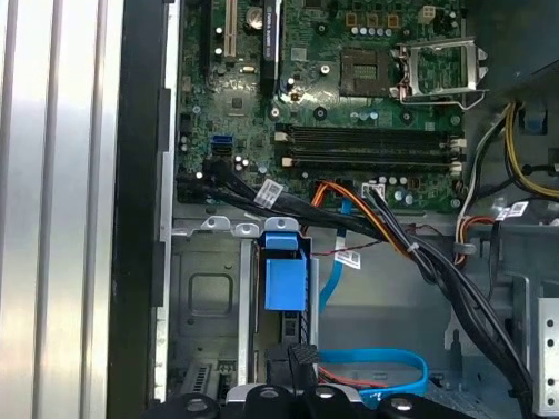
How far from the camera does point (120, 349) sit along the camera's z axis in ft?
0.675

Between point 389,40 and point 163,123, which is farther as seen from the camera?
point 389,40

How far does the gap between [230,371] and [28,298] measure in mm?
185

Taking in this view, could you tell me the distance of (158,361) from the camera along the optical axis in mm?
214

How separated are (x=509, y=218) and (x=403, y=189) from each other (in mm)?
87

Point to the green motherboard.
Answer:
(351, 56)

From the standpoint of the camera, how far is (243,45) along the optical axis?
373 millimetres

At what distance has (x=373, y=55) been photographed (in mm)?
381

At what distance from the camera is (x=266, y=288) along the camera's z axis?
22.8 cm

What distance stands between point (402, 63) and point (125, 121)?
0.263 meters

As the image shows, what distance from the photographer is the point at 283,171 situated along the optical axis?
1.215 ft

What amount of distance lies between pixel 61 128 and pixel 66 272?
0.127 metres

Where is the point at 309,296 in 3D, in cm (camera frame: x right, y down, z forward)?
(1.6, 4.7, 24.1)

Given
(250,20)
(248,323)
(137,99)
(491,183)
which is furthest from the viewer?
(491,183)

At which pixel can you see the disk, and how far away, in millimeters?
[282, 279], 230 millimeters

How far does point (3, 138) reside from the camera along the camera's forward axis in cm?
37.3

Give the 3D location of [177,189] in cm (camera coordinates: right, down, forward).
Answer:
(-8.3, -1.6, 35.3)

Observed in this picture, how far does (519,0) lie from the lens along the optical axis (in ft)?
1.049

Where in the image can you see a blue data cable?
(386,353)

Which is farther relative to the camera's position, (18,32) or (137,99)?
(18,32)
